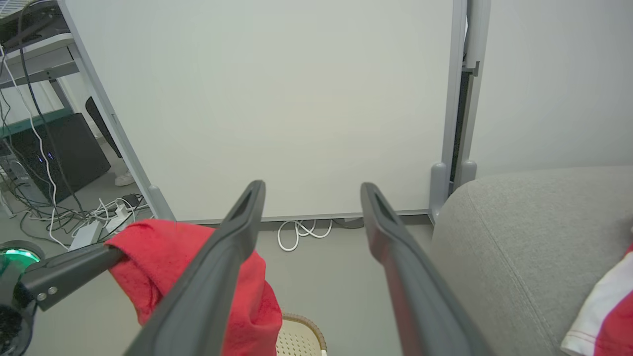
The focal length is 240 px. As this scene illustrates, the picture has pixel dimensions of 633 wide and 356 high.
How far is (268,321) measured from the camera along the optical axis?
0.823ft

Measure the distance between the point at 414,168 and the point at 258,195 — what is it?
0.684 meters

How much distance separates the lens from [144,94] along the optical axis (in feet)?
2.257

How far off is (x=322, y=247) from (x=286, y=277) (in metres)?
0.151

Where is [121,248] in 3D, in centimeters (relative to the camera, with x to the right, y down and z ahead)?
(-14.2, 5.3, 17.3)

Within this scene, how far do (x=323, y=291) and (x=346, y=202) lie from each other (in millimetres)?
279

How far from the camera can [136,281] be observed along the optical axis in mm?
173

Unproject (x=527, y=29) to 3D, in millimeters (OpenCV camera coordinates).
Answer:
(466, -321, 497)

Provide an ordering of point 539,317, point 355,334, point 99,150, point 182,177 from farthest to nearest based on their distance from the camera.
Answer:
1. point 99,150
2. point 182,177
3. point 355,334
4. point 539,317

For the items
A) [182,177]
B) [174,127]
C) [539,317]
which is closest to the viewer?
[539,317]

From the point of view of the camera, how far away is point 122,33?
610 mm

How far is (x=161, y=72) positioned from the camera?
0.649 meters

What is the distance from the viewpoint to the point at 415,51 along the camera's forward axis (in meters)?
0.552

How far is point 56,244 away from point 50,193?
55.1cm

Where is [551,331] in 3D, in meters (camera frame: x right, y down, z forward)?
(0.212, 0.139, 0.200)

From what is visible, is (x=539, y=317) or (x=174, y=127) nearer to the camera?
(x=539, y=317)

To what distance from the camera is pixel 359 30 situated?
0.546m

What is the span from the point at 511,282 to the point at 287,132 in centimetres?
58.0

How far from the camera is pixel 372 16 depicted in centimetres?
53.0

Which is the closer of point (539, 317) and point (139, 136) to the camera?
point (539, 317)

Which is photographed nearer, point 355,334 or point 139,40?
point 355,334

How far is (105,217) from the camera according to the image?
1161 millimetres

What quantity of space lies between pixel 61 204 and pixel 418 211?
1.980m
